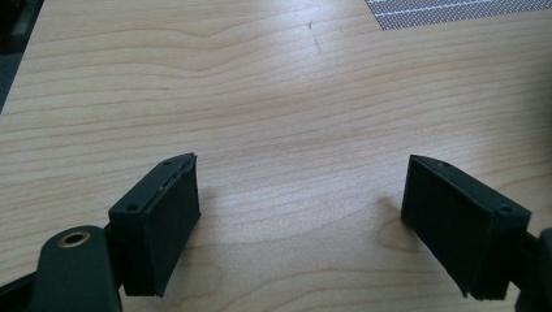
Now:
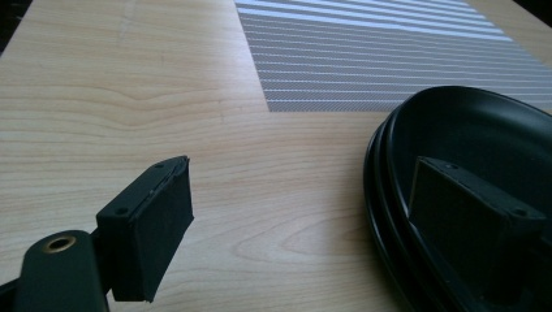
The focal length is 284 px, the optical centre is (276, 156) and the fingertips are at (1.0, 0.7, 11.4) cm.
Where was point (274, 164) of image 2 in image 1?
[407, 103]
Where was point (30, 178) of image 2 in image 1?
[89, 152]
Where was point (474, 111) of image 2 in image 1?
out of view
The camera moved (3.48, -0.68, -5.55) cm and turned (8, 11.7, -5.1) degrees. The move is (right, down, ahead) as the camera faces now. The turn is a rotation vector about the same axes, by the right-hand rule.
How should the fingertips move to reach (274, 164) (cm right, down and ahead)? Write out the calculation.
Same point in image 1: (407, 103)
Lens distortion: small
Without the rotation = (407, 103) rotated by (-8, -11.7, 5.1) degrees = (343, 154)
Shift in x = 343 - 274 = 69 px
Pixels from centre = 343 - 276 = 67 px
Depth = (focal length × move right - pixels from centre × move ahead) / shift = (284 × 3.48 - 67 × (-5.55)) / 69 = (988.32 - (-371.85)) / 69 = 1360.17 / 69 = 19.7 cm
Right of the camera = (x - centre x) × depth / focal length = (274 - 276) × 19.7 / 284 = -0.1 cm
Down from the camera = (y - centre y) × depth / focal length = (164 - 156) × 19.7 / 284 = 0.6 cm
From the fingertips = (right, down, depth) - fingertips = (-0.1, 0.6, 19.7) - (1.0, 0.7, 11.4) = (-1.1, -0.1, 8.3) cm
Would closing now pinch that exact spot? no
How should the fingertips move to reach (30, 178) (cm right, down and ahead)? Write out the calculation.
Same point in image 1: (89, 152)
Lens distortion: small
Without the rotation = (89, 152) rotated by (-8, -11.7, 5.1) degrees = (-10, 172)
Shift in x = -10 - 30 = -40 px
Pixels from centre = -10 - 276 = -286 px
Depth = (focal length × move right - pixels from centre × move ahead) / shift = (284 × 3.48 - (-286) × (-5.55)) / (-40) = (988.32 - 1587.3) / (-40) = -598.98 / (-40) = 15.0 cm
Right of the camera = (x - centre x) × depth / focal length = (30 - 276) × 15.0 / 284 = -13.0 cm
Down from the camera = (y - centre y) × depth / focal length = (178 - 156) × 15.0 / 284 = 1.2 cm
From the fingertips = (right, down, depth) - fingertips = (-13.0, 1.2, 15.0) - (1.0, 0.7, 11.4) = (-14.0, 0.5, 3.6) cm
Would closing now pinch that exact spot? no
